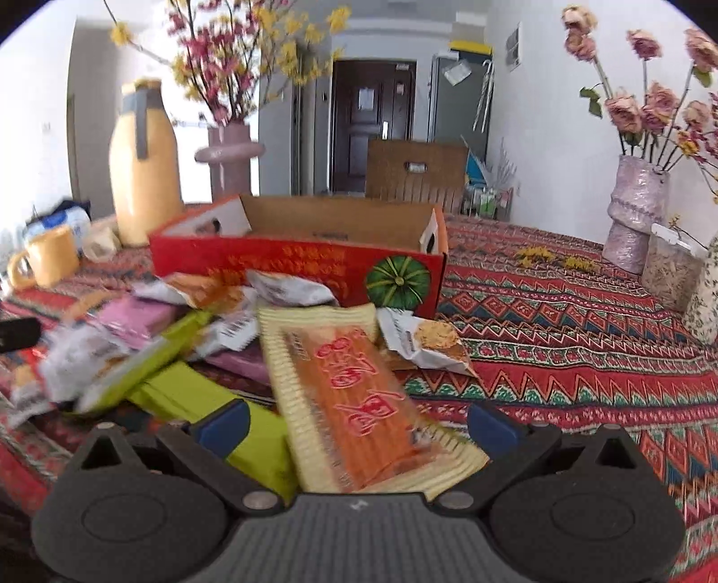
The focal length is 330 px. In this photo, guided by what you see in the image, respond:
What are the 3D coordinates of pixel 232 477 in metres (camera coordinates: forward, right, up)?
(0.061, -0.027, -0.032)

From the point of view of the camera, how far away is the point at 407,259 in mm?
280

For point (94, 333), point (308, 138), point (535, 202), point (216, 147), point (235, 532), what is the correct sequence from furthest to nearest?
point (308, 138) → point (535, 202) → point (216, 147) → point (94, 333) → point (235, 532)

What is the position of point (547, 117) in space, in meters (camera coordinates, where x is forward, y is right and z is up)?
(1.205, 0.910, 1.002)

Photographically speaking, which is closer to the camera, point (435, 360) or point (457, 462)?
point (457, 462)

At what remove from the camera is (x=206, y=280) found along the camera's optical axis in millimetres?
283

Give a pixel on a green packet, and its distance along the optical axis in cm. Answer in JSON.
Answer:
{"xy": [198, 395], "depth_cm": 18.4}

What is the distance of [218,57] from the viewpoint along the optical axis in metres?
0.397

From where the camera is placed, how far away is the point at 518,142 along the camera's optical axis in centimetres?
168.8

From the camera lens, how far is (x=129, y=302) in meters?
0.244

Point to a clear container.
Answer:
[669, 269]

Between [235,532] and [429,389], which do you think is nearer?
[235,532]

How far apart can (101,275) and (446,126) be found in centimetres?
305.4

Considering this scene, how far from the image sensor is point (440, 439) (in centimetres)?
16.4

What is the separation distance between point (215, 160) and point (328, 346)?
0.535 meters

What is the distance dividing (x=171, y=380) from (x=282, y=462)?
0.323 ft

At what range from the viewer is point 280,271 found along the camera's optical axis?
0.307m

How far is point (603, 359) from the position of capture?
0.879 feet

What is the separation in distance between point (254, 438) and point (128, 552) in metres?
0.133
